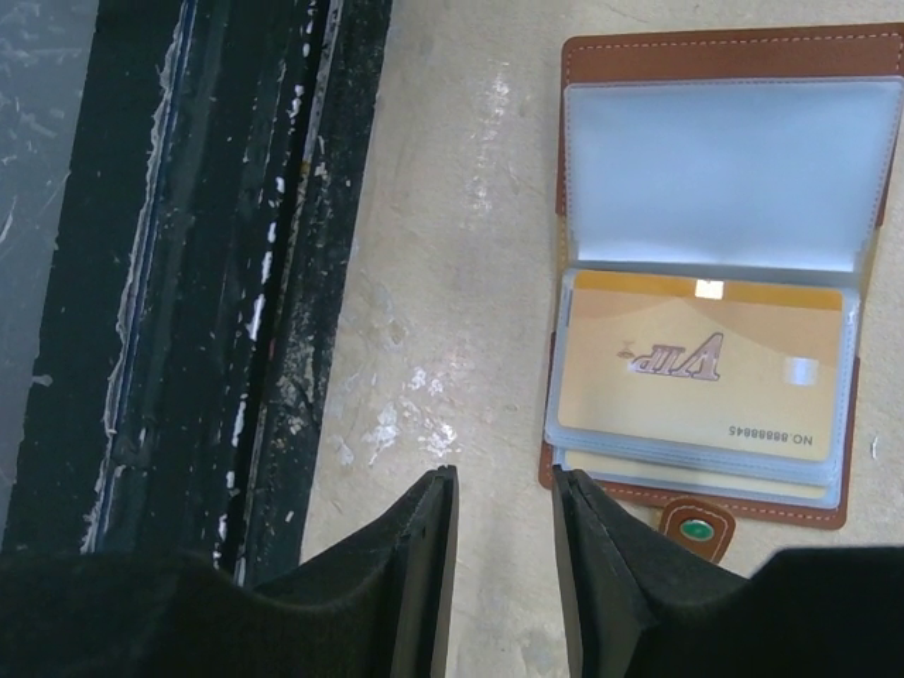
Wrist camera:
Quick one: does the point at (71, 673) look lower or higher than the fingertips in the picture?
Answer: lower
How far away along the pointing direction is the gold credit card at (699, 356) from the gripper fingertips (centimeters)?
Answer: 6.1 centimeters
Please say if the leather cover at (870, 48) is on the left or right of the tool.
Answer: right
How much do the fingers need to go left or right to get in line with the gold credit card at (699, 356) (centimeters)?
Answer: 6.4 centimeters right
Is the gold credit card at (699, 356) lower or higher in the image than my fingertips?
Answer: higher
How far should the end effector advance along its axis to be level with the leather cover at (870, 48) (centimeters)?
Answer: 9.8 centimeters
